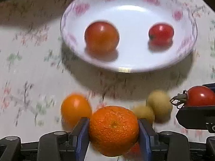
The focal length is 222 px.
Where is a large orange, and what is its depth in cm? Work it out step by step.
Pixel: (113, 130)
Endpoints: (113, 106), (113, 157)
Size in the image = 157 - 106 = 51 px
Physical size: about 3.3 cm
Depth = focal length * physical size / size in the image = 222 * 3.3 / 51 = 14.4 cm
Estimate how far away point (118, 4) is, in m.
0.34
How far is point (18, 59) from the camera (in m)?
0.28
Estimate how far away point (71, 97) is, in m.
0.21
